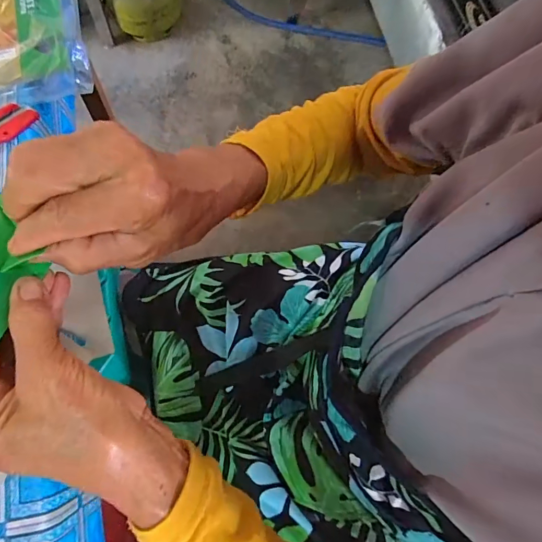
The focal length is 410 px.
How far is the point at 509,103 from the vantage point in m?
0.208

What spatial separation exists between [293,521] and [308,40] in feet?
4.453

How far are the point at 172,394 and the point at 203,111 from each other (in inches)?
38.43

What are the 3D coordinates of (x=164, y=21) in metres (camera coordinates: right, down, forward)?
(-0.371, -0.845, 1.282)

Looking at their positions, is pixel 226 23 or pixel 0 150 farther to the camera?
pixel 226 23

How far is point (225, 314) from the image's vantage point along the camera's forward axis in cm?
57.1

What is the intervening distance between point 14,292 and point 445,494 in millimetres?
249

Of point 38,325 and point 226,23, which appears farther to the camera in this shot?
point 226,23

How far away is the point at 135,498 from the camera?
0.192 m

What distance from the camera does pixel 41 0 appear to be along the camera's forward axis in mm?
411

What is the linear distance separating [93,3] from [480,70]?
1.444m

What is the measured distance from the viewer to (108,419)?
0.186 metres

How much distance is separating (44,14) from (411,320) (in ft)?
1.606

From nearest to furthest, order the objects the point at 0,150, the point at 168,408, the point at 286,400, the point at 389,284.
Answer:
1. the point at 389,284
2. the point at 0,150
3. the point at 286,400
4. the point at 168,408

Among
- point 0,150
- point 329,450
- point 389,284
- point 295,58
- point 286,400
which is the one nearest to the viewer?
point 389,284

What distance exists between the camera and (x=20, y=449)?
0.172m

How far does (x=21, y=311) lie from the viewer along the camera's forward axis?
0.630ft

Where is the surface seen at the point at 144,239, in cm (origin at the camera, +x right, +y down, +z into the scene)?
(-7.0, -1.7, 21.0)

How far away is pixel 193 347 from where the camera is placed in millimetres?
607

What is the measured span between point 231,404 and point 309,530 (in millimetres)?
172

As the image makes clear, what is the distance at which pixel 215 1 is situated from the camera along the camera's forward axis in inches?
54.98

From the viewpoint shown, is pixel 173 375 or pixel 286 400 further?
pixel 173 375

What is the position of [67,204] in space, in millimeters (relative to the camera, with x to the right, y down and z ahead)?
(-99, -32, 181)
